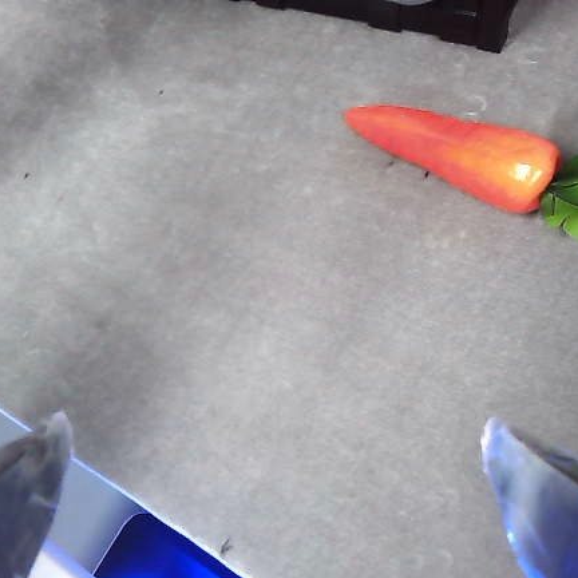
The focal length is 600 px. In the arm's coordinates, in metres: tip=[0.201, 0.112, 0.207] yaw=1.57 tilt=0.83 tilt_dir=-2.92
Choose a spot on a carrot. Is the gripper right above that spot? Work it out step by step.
Carrot: at (452, 153)
Going straight down, the gripper lands at: (367, 528)
Offset right in the picture ≈ 0.061 m
Offset up in the picture ≈ 0.198 m
Picture right, in the arm's axes = (cos(yaw), sin(yaw)) = (cos(1.57), sin(1.57)) = (0.001, 1.000)
Picture up, in the arm's axes = (-sin(yaw), cos(yaw)) = (-1.000, 0.001)
Move = offset right × picture right + offset up × picture up = 0.061 × (0.001, 1.000) + 0.198 × (-1.000, 0.001) = (-0.198, 0.061) m
New position = tip + move = (0.201, 0.112) + (-0.198, 0.061) = (0.003, 0.173) m
Distance to move = √((-0.198)² + 0.061²) = 0.207 m
Lined up (within 0.02 m)? 0.207 ≥ 0.02, so no
